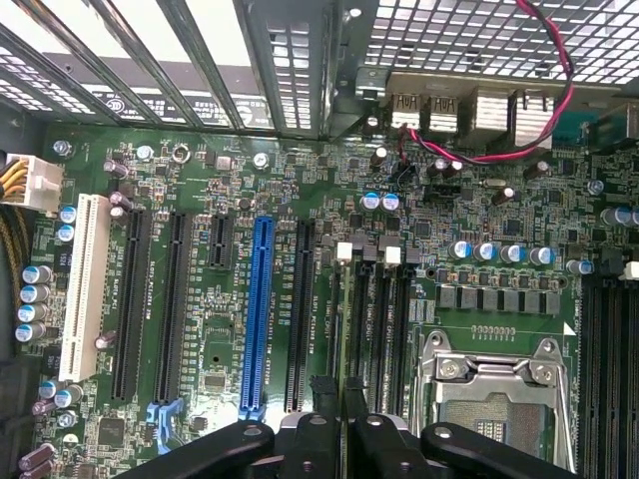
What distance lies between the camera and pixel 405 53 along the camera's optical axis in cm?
15.2

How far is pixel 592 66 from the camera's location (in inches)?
5.98

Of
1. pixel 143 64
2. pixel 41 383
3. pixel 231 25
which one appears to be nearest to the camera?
pixel 231 25

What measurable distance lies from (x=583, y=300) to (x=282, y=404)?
158 millimetres

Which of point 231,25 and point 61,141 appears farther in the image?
point 61,141

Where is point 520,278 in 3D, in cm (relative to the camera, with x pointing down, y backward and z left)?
(1.7, -19.5, -10.1)

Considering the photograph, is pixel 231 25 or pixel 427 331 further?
pixel 427 331

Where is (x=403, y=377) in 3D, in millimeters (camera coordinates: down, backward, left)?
(64, -189, -41)

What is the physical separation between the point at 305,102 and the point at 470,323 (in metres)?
0.130

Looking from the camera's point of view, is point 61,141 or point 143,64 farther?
point 61,141

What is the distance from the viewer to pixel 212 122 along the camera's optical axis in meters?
0.188

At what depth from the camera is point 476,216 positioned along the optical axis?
0.197 metres

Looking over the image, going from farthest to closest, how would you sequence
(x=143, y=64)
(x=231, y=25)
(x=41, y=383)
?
(x=41, y=383) → (x=143, y=64) → (x=231, y=25)

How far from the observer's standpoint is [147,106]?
174 millimetres

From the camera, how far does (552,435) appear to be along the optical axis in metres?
0.188

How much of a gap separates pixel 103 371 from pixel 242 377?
6.8 centimetres

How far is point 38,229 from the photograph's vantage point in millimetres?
193

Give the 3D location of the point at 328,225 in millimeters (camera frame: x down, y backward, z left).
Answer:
(-10, -196, -5)

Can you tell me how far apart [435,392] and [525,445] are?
0.052m

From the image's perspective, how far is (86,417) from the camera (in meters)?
0.188

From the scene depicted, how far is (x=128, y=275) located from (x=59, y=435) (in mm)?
84

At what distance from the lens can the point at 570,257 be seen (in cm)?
19.6
